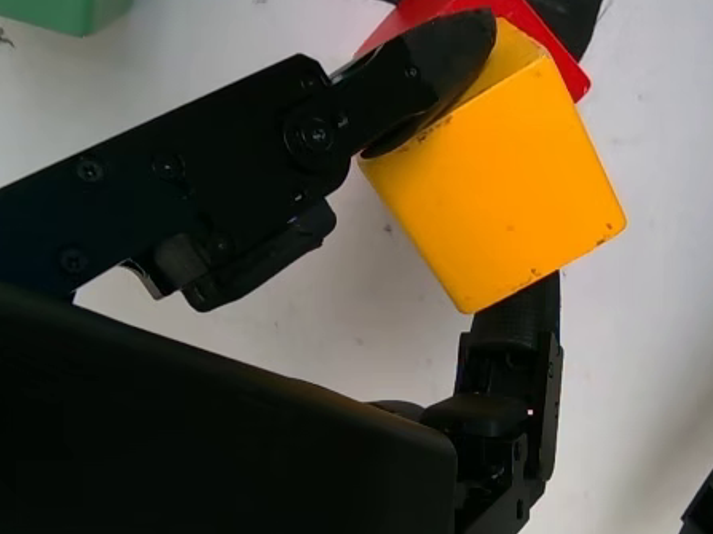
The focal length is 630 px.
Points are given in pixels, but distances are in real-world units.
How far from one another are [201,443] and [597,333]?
0.27m

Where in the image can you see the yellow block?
(498, 180)

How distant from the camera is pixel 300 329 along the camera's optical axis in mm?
275

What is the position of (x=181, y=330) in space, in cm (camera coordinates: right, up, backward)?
(-7.3, -2.7, -26.9)

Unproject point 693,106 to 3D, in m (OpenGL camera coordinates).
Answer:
(0.132, 0.063, -0.237)

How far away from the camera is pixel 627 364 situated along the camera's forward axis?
12.04 inches

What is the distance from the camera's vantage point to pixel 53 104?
0.22 meters

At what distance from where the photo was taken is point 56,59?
0.688 ft

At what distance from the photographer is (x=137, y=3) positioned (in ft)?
0.67

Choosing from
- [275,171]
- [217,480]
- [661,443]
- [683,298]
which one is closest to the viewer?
[217,480]

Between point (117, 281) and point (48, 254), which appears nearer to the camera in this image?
point (48, 254)

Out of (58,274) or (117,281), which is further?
(117,281)

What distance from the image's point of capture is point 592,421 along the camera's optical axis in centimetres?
32.6

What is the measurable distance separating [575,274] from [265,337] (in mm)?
139

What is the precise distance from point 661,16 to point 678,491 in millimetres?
286

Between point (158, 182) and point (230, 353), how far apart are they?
206 mm

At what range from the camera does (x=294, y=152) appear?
90mm

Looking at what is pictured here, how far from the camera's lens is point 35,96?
0.21 metres
